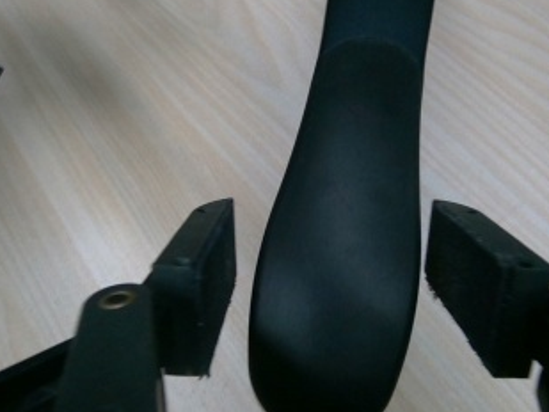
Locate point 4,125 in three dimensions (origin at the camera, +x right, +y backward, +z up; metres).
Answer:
(-0.149, -0.221, 0.045)

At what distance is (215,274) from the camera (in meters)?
0.08

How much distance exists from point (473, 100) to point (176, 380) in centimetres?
19.6

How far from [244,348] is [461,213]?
0.12 metres

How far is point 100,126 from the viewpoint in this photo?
0.21m

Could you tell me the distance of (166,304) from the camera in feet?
0.24

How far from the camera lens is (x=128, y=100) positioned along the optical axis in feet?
0.71

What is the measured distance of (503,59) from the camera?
20.0 cm

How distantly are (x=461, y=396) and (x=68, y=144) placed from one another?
224 mm

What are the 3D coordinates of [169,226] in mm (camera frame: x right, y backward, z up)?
(-50, -190, -10)

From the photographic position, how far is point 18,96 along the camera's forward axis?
0.744ft

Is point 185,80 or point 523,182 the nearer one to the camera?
point 523,182

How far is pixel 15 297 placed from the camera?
0.19 m

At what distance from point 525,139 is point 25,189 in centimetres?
25.5

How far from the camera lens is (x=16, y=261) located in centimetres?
19.3

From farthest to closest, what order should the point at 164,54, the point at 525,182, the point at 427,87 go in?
the point at 164,54, the point at 427,87, the point at 525,182

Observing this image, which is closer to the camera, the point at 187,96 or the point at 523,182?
the point at 523,182

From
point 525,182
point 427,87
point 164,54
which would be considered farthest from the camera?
point 164,54

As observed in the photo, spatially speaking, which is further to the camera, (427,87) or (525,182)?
(427,87)

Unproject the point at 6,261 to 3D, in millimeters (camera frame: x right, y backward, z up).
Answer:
(-129, -194, -27)

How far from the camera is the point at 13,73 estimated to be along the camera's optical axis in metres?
0.23

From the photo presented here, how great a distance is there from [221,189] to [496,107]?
0.482ft

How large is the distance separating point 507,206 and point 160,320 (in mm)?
166
